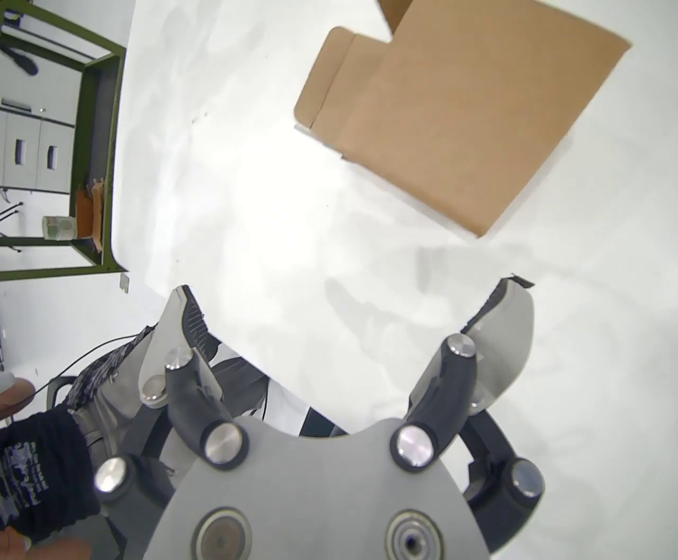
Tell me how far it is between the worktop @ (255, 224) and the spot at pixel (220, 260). 7.1 centimetres.
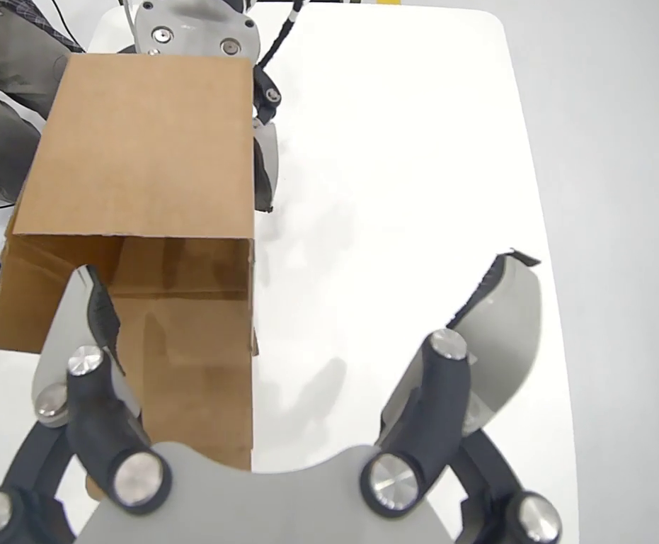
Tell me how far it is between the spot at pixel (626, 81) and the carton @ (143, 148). 181.6 centimetres.
